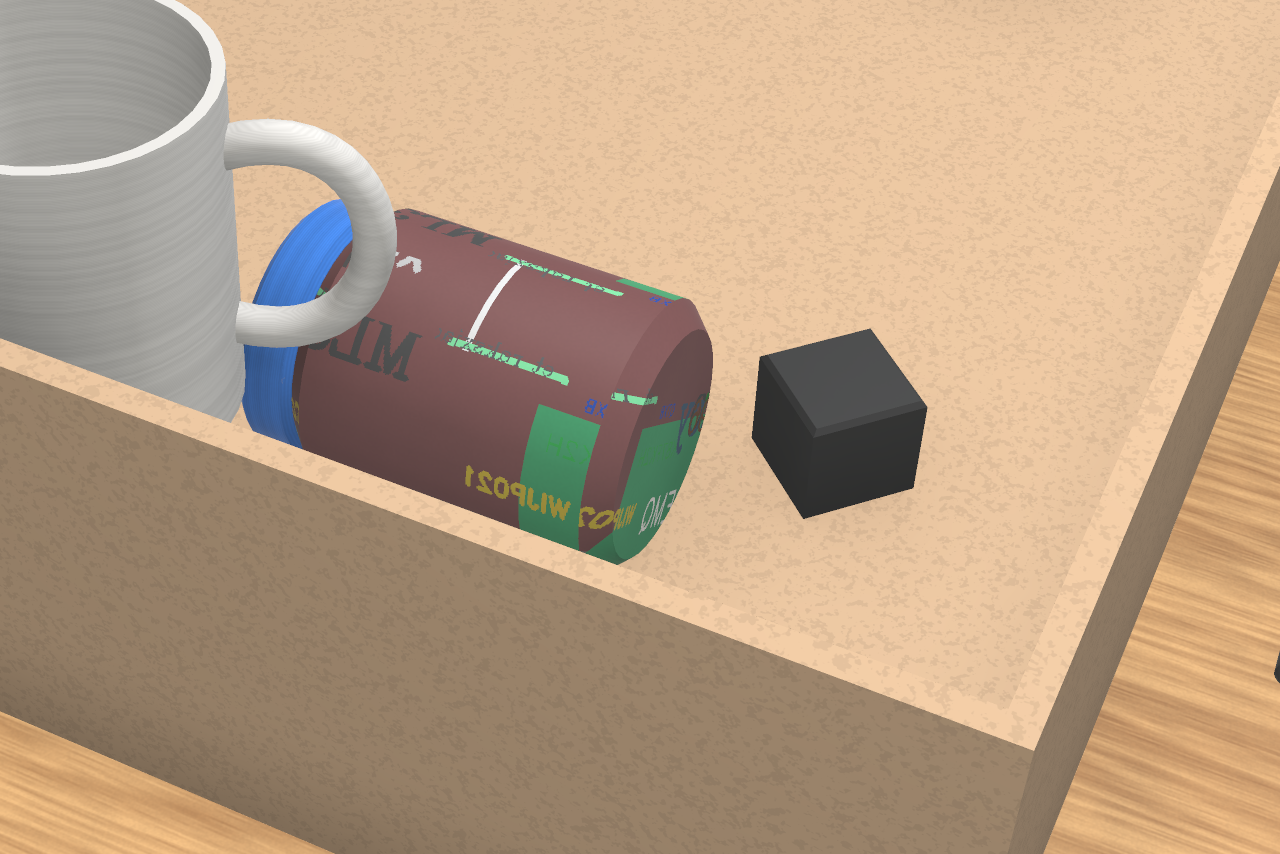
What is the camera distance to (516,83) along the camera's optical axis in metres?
0.705

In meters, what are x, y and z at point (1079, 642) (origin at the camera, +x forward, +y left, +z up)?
(0.388, -0.077, -0.038)

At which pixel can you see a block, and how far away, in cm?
[838,422], 55.0 cm

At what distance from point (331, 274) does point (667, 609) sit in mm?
176

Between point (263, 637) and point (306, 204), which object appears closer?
point (263, 637)

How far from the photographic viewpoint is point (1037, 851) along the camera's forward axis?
0.476 m

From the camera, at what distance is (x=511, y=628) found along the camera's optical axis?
0.412 meters

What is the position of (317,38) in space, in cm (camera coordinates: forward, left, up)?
(71.9, 10.5, 12.7)

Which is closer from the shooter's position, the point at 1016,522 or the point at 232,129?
the point at 232,129

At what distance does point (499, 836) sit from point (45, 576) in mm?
112

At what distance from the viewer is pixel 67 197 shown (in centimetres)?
44.7

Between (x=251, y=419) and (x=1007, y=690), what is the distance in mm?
197

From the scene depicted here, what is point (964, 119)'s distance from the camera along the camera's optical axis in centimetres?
69.9

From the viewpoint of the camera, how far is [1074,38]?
735 mm

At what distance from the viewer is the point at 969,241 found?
0.655 m

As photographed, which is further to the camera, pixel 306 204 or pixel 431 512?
pixel 306 204

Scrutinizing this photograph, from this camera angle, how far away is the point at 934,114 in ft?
2.299

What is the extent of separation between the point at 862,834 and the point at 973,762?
0.036 metres
